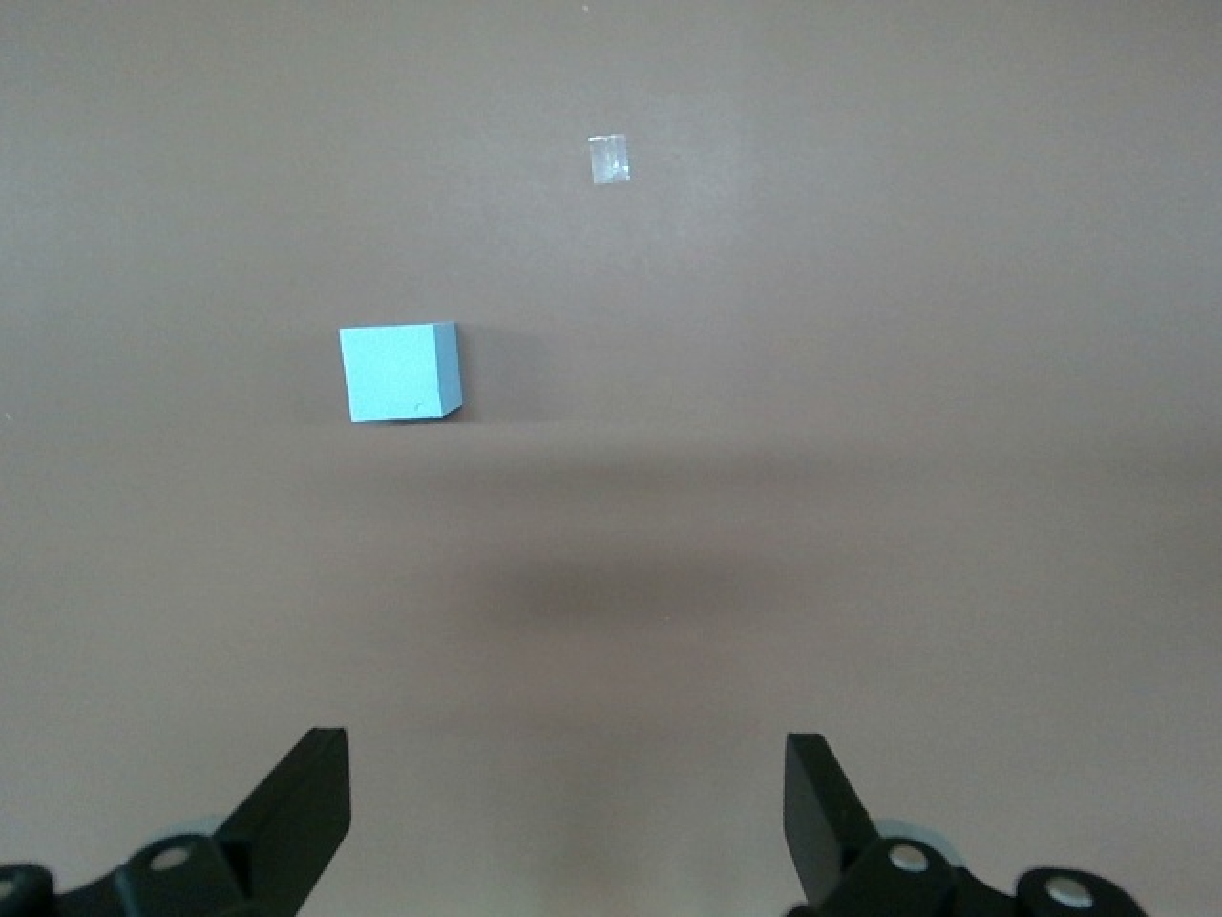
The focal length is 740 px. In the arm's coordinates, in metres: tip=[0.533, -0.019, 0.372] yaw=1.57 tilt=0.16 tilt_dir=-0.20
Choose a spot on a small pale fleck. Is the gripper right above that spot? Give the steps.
Small pale fleck: at (606, 161)
Where the gripper would land: (618, 425)
Error right in the image: about -0.005 m
Error up in the image: about 0.178 m
Image right, in the arm's axes = (cos(yaw), sin(yaw)) = (cos(1.57), sin(1.57)) = (0.001, 1.000)
Image up, in the arm's axes = (-sin(yaw), cos(yaw)) = (-1.000, 0.001)
Move = error right * image right + error up * image up = -0.005 * (0.001, 1.000) + 0.178 * (-1.000, 0.001) = (-0.178, -0.005) m
Goal = tip + move = (0.533, -0.019) + (-0.178, -0.005) = (0.355, -0.024) m
Length of the move = sqrt((-0.178)^2 + (-0.005)^2) = 0.178 m
Lined up (within 0.02 m)? 0.178 >= 0.02, so no
